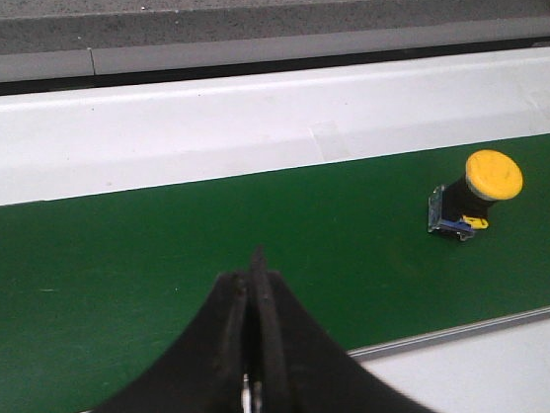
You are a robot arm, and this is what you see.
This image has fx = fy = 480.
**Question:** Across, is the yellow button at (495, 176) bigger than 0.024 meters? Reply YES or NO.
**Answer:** YES.

